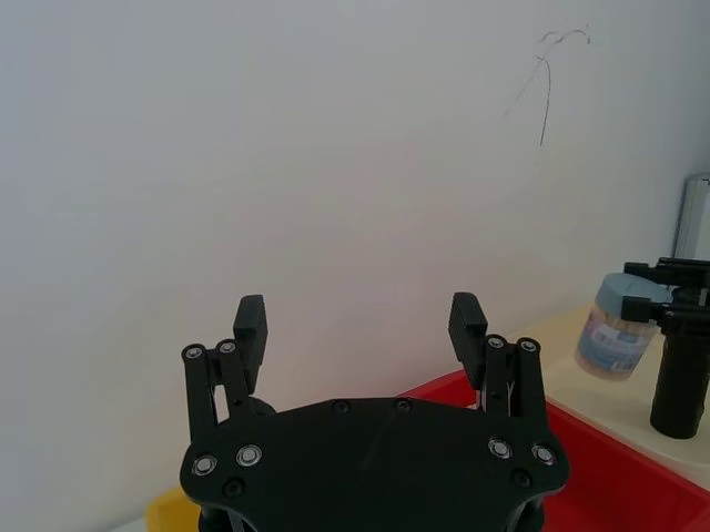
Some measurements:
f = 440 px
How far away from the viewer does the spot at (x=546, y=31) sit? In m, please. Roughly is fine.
0.51 m, roughly.
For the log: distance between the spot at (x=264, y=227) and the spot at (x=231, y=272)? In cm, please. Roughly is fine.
5 cm
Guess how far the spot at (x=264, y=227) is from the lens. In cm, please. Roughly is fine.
That's 40 cm.
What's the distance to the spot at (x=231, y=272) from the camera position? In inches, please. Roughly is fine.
The spot at (x=231, y=272) sits about 15 in away.
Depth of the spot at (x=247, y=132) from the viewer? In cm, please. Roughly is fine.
Its depth is about 37 cm.
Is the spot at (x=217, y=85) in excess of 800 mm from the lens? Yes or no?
no
